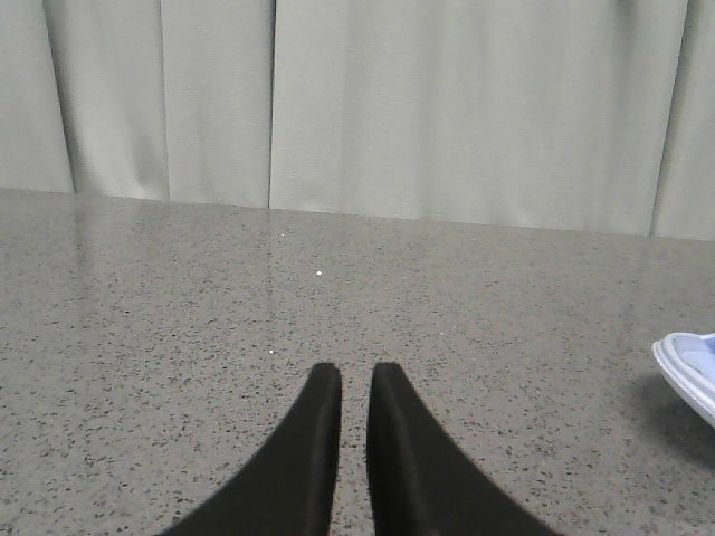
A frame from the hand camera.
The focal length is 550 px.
### What distance separates the spot at (226,198) from the camera in centimetres? Tell me briefly.
About 65.6 cm from the camera.

### Distance between the spot at (192,192) and the spot at (186,164) please
I need it in centimetres. Tell me briefly.
Estimated: 3.4 cm.

### whats closer to the camera the spot at (116,283) or the spot at (156,103)
Tell me briefly.
The spot at (116,283), I think.

### How distant is the spot at (116,283) from the spot at (2,403) in centimetres? Tell me briefly.
Approximately 15.6 cm.

### The spot at (2,403) and the spot at (186,164): which of them is farther from the lens? Tell me briefly.
The spot at (186,164) is deeper.

### Estimate the distance that separates the spot at (156,103) and the spot at (226,198). I need it in centimetres. Tell me briefly.
Just about 13.0 cm.

### I want to know how far the spot at (678,25) is from the camera. I need it in centimetres. Tell me briefly.
Roughly 56.3 cm.

### What's the depth to the spot at (192,192) in centimetres? Tell me briefly.
I'd estimate 65.9 cm.

